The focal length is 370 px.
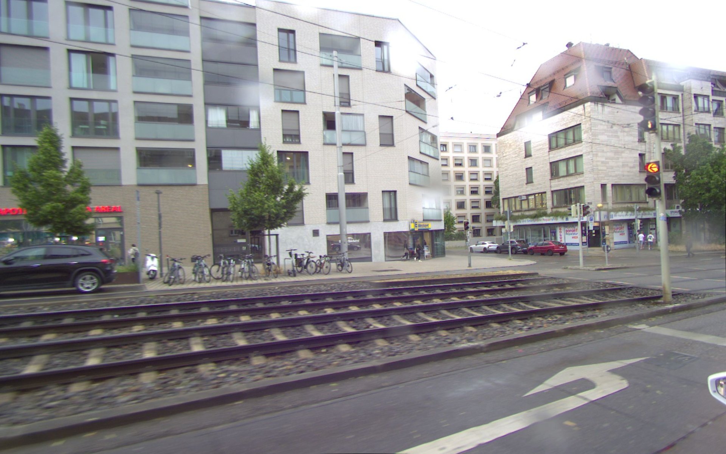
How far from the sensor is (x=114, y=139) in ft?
76.8

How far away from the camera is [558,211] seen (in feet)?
134

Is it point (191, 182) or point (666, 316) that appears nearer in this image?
point (666, 316)

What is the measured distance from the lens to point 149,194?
23992 mm

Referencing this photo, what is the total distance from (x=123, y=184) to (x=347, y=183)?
14738 millimetres

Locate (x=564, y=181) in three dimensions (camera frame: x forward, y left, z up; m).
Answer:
(40.92, -21.85, 5.14)

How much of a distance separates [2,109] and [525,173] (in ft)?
158

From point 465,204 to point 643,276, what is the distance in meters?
62.7

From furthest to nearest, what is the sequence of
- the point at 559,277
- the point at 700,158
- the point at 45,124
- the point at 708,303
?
the point at 700,158, the point at 45,124, the point at 559,277, the point at 708,303

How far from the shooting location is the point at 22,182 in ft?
52.2

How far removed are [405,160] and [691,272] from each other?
1959 centimetres

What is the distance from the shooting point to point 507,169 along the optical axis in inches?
1940

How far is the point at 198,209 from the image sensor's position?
981 inches

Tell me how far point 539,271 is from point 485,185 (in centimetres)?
6484

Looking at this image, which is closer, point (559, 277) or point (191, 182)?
point (559, 277)

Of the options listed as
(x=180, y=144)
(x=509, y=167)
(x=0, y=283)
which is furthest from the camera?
(x=509, y=167)

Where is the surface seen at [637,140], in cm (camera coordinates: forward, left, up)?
(4023, -2939, 920)

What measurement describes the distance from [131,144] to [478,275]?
22.5 metres

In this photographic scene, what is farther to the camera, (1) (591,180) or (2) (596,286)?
(1) (591,180)

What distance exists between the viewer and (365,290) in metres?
11.3

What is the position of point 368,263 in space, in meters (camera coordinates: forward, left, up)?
(23.35, -0.16, -2.06)

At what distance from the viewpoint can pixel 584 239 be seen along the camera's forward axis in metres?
39.9

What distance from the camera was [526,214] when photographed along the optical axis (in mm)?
45354
